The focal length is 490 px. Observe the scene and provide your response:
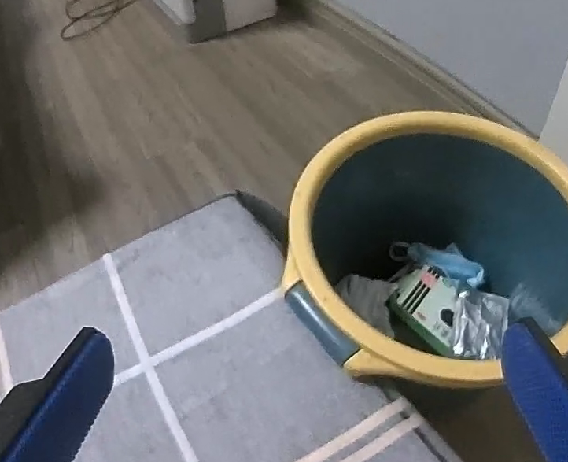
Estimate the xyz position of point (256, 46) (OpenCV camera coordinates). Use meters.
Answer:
(-0.064, -0.402, 1.002)

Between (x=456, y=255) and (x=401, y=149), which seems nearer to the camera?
(x=401, y=149)

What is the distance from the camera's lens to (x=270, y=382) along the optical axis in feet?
1.047

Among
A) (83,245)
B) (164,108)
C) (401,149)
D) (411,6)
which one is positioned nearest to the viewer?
(401,149)

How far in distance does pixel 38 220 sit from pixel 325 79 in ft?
1.942

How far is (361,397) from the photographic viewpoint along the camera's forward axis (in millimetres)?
305

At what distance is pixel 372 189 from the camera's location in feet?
1.504

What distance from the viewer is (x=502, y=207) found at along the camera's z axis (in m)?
0.453

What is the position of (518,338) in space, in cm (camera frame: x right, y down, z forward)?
(5.3, 2.6, 10.0)

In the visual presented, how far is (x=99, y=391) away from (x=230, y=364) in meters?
0.233

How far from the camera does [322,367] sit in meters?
0.321

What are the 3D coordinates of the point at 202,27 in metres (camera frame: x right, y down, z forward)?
(-0.187, -0.453, 1.007)

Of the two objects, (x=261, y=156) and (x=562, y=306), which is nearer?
(x=562, y=306)

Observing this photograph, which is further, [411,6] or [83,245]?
[411,6]

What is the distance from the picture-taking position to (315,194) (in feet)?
1.245

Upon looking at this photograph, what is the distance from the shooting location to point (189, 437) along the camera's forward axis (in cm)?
30.0

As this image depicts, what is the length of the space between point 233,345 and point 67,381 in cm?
25.4

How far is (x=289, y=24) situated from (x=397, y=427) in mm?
982

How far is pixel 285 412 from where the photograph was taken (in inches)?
12.03

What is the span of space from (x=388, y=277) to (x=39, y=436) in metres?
0.508

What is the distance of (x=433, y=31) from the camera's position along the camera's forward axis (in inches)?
29.78

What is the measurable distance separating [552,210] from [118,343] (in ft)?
1.257

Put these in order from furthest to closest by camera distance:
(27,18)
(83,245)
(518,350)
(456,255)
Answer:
1. (27,18)
2. (83,245)
3. (456,255)
4. (518,350)
